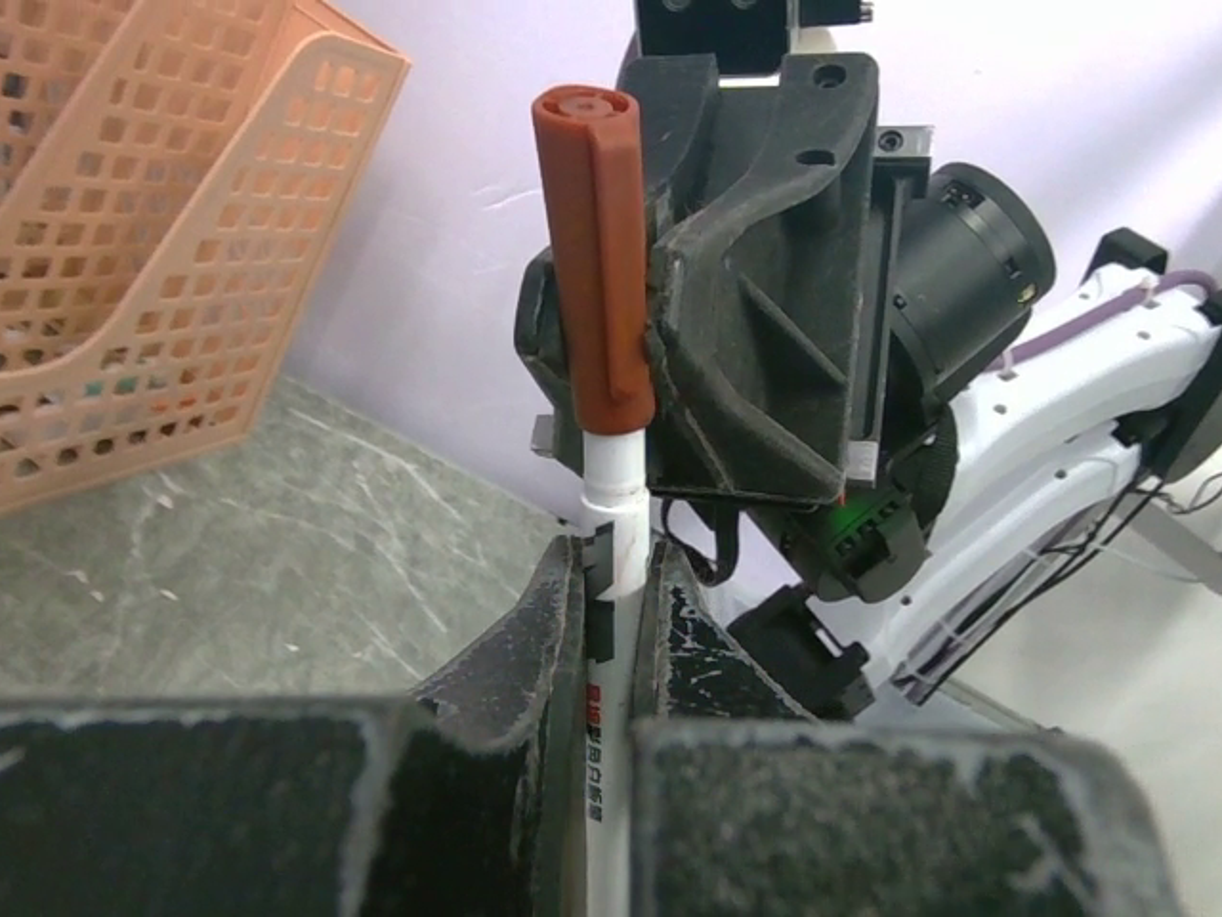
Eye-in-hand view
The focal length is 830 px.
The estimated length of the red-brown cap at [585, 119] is 4.2 centimetres.
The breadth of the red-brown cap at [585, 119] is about 1.1 centimetres.
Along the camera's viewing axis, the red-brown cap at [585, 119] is 8.8 centimetres out.
